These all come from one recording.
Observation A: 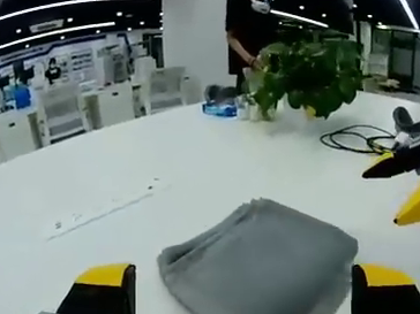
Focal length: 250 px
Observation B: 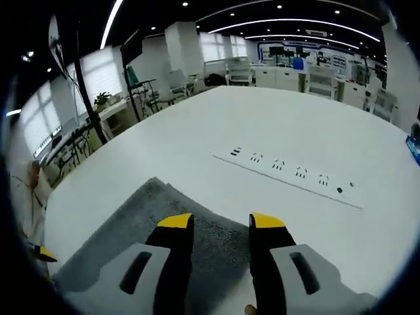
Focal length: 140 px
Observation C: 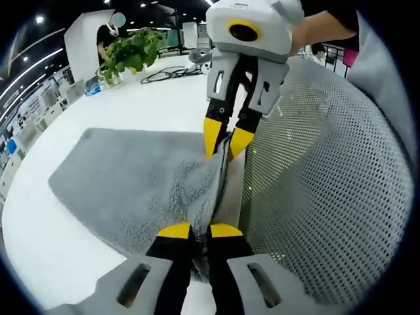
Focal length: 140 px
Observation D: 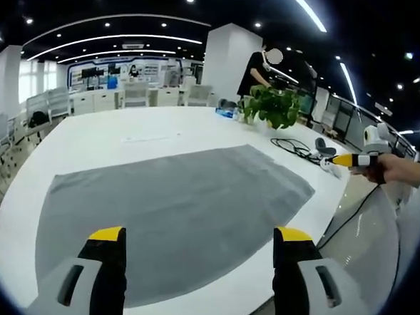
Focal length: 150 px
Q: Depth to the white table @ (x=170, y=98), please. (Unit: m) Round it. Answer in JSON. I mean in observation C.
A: {"value_m": 0.36}
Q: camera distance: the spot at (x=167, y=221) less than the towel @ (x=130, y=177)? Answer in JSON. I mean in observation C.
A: {"value": true}
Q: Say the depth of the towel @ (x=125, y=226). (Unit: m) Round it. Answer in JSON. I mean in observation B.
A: {"value_m": 0.15}
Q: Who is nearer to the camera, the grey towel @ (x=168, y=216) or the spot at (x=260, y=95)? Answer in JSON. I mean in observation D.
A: {"value": "grey towel @ (x=168, y=216)"}
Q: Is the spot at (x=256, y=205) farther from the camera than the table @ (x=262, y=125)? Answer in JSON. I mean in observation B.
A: {"value": false}
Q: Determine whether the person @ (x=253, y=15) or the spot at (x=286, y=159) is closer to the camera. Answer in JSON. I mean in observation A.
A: {"value": "spot at (x=286, y=159)"}
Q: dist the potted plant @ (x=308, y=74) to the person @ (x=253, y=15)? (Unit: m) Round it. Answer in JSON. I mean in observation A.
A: {"value_m": 1.10}
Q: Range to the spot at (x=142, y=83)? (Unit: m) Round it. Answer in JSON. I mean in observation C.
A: {"value_m": 0.53}
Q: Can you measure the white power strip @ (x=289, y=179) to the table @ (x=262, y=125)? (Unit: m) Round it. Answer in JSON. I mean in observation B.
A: {"value_m": 0.18}
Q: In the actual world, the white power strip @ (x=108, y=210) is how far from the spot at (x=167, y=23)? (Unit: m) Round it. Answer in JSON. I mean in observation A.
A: {"value_m": 4.01}
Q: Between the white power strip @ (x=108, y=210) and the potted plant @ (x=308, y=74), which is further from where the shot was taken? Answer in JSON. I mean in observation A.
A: {"value": "potted plant"}
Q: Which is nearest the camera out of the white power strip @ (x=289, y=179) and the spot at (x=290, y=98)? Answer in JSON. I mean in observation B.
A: {"value": "white power strip @ (x=289, y=179)"}
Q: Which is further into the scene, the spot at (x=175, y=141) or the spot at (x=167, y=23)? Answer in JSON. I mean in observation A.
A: {"value": "spot at (x=167, y=23)"}
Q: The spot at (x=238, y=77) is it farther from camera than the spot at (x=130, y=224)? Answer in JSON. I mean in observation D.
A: {"value": true}
